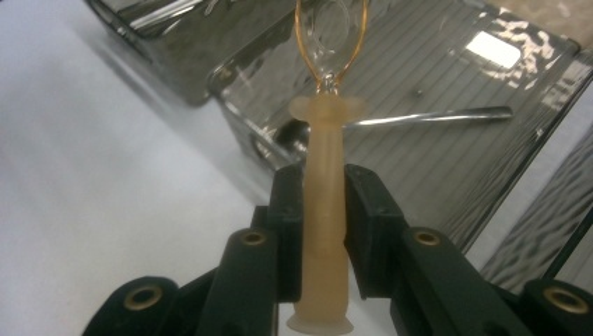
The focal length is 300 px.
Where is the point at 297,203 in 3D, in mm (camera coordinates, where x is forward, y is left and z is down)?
(79, 0, 9)

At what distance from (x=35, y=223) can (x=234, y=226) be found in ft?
0.50

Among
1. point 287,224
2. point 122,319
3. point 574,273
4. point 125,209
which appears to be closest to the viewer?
point 122,319

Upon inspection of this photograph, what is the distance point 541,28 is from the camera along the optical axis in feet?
0.86

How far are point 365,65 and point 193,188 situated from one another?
0.17m

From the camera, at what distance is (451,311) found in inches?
1.91

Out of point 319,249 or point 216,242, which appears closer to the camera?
point 319,249

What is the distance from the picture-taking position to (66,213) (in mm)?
226

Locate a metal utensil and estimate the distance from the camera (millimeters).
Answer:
(434,115), 235 millimeters

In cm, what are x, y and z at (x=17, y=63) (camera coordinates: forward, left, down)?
(29.2, 26.9, -10.2)

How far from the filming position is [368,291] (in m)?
0.07

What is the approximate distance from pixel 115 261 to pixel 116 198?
47 mm

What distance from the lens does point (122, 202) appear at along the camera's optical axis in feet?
0.74

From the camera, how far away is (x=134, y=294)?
0.06 metres

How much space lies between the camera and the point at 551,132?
220 mm

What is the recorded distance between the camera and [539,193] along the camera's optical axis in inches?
7.98

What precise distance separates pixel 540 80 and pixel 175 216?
0.30 m

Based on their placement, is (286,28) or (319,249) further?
(286,28)

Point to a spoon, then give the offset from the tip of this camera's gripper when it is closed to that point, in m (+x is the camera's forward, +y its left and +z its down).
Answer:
[326,182], offset (-0.028, 0.000, -0.004)
